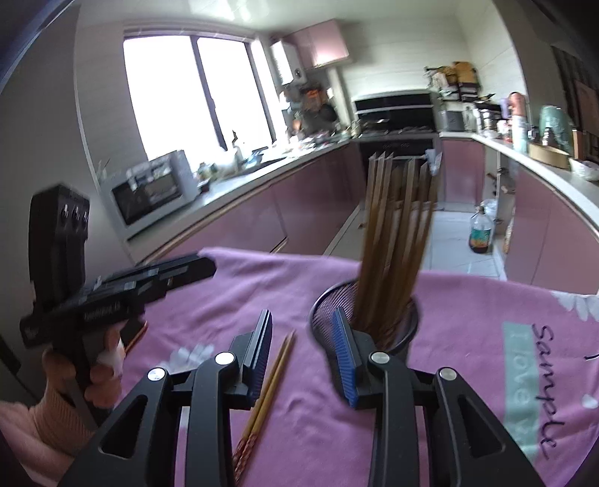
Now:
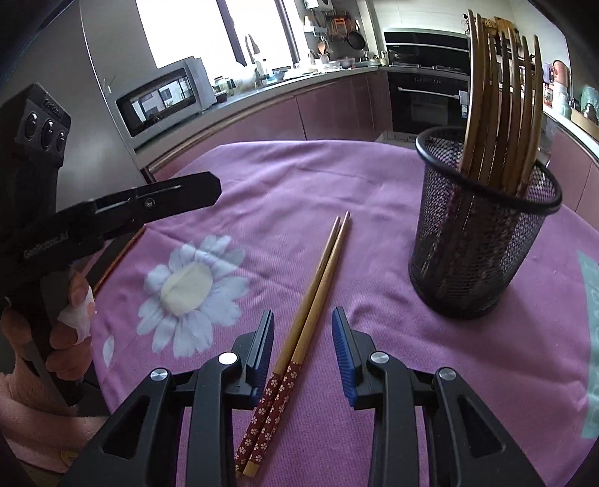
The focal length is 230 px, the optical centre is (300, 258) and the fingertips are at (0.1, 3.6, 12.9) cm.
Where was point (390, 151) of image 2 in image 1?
[333, 267]
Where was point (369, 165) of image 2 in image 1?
[315, 282]
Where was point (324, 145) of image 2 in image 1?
[283, 263]
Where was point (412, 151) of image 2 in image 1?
[352, 265]
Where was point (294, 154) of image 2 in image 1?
[260, 270]
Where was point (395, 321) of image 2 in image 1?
[316, 408]
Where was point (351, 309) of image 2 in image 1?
[289, 401]
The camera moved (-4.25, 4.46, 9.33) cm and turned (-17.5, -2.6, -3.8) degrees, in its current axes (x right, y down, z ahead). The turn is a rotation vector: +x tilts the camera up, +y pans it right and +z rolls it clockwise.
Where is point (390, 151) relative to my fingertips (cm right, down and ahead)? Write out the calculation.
Same point in image 1: (333, 267)
Lens distortion: too large to triangulate
Depth ≈ 25.7 cm
Right of the camera ≈ 11.5 cm
Down from the camera ≈ -13.8 cm
From the fingertips = (right, down, depth) - fingertips = (11.5, -13.8, 25.7) - (0.1, 3.6, 12.9) = (11.4, -17.4, 12.8) cm
If I closed now, would that point be between the fingertips? no
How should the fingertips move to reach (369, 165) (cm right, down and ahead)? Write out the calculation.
Same point in image 1: (315, 282)
Lens distortion: too large to triangulate
Depth ≈ 25.5 cm
Right of the camera ≈ 8.3 cm
Down from the camera ≈ -11.3 cm
From the fingertips = (right, down, depth) - fingertips = (8.3, -11.3, 25.5) - (0.1, 3.6, 12.9) = (8.2, -14.9, 12.6) cm
If I closed now, would that point be between the fingertips? no
